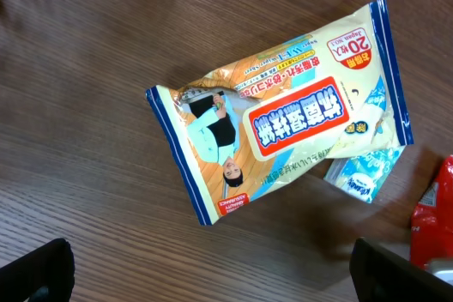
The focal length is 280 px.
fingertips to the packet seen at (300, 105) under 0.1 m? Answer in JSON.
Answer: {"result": false}
